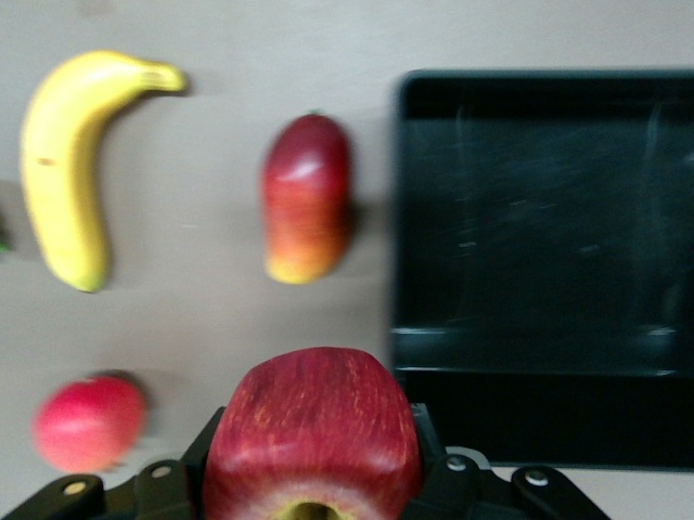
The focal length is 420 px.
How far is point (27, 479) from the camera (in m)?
0.434
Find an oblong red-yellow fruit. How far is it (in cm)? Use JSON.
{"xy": [307, 199], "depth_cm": 26.8}
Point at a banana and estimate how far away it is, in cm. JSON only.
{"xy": [66, 163], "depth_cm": 29.4}
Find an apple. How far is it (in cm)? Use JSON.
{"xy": [311, 429], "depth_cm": 11.5}
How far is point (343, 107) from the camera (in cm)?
30.3
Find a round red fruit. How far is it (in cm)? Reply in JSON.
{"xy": [88, 423], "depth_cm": 33.1}
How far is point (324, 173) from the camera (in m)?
0.265
